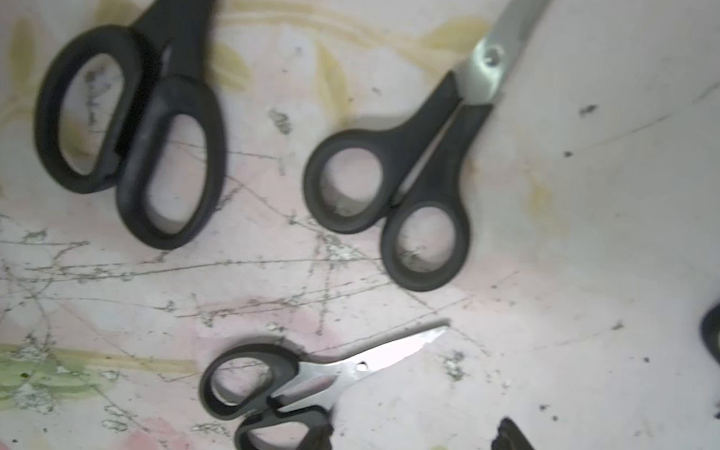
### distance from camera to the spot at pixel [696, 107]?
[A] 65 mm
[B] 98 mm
B

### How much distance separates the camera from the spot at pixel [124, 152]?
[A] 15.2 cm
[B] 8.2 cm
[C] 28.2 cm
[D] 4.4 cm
A

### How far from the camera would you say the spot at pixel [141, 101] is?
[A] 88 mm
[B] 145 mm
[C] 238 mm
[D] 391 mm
B

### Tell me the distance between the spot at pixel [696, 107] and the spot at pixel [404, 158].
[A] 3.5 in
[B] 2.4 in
A

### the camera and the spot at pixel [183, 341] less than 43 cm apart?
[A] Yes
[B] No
A

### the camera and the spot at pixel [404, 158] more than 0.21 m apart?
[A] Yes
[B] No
B

